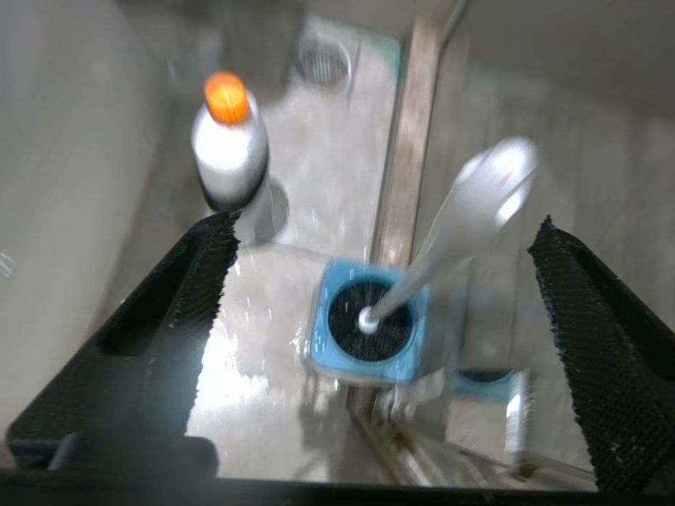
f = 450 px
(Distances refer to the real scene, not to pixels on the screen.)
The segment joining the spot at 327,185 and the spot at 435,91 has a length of 218 millimeters.
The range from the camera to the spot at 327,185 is 654 millimeters.
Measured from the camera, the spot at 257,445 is 550 millimeters away.
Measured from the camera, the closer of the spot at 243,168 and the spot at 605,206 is the spot at 243,168.
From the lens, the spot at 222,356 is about 567 millimeters away.
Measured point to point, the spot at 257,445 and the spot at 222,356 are 115 millimeters apart.
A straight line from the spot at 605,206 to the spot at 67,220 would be 721 millimeters long.
